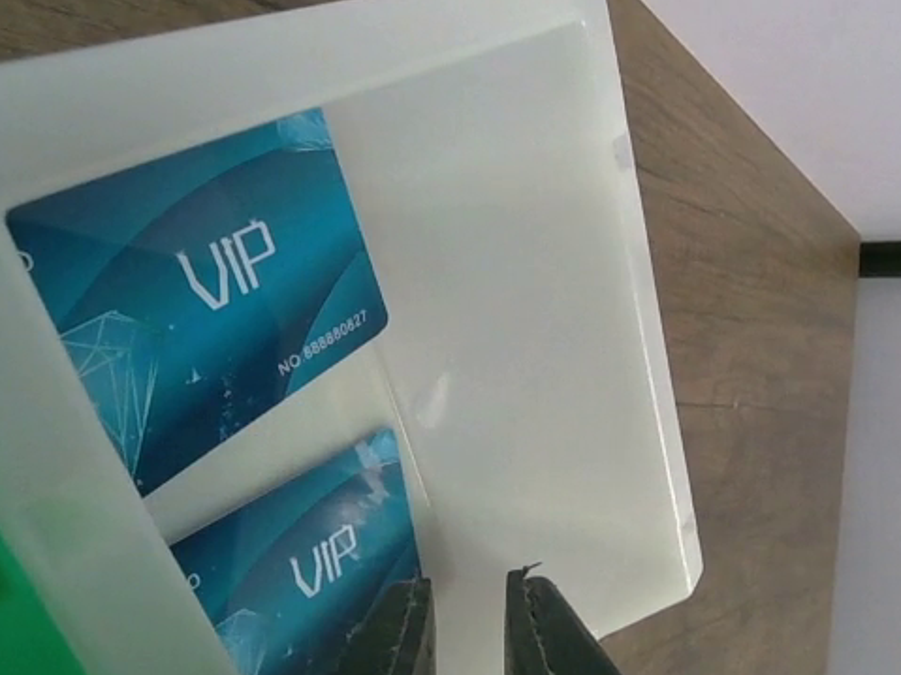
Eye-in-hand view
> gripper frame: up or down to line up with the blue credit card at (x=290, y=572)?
down
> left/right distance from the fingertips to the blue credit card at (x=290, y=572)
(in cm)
4.2 cm to the left
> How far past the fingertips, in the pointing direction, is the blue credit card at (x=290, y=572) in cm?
6.4 cm
